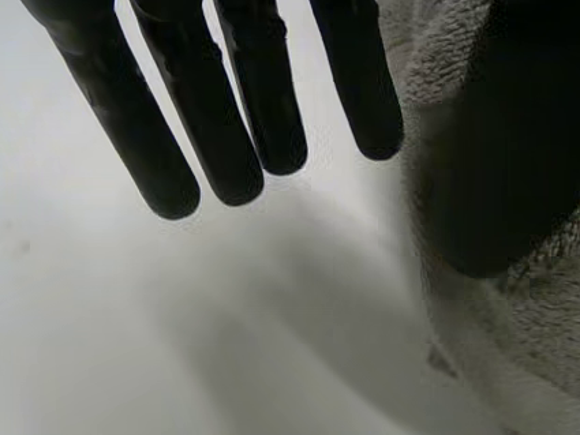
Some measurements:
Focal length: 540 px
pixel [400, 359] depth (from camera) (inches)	8
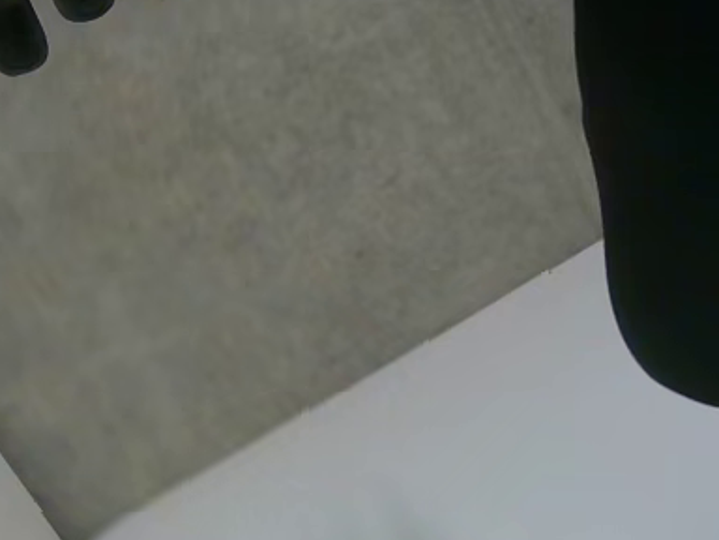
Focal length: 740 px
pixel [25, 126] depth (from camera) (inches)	23
